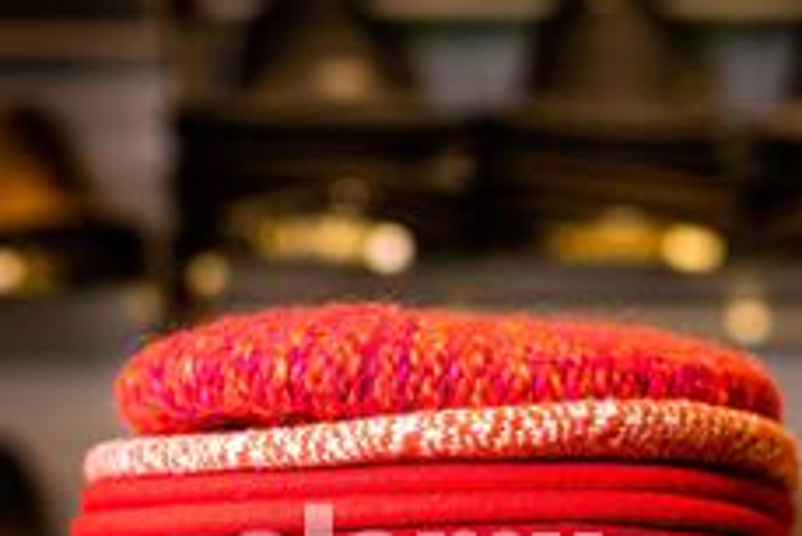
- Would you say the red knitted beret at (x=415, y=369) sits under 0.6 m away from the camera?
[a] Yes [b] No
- b
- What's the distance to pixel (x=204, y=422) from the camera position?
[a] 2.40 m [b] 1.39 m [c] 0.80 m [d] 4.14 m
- b
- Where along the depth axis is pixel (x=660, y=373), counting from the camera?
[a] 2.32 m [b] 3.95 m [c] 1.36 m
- c
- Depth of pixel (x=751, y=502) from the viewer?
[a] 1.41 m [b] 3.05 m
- a
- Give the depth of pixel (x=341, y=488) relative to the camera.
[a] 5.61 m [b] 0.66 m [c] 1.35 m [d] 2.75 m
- c
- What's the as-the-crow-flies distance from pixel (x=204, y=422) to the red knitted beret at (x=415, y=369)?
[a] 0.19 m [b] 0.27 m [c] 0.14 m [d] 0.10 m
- d
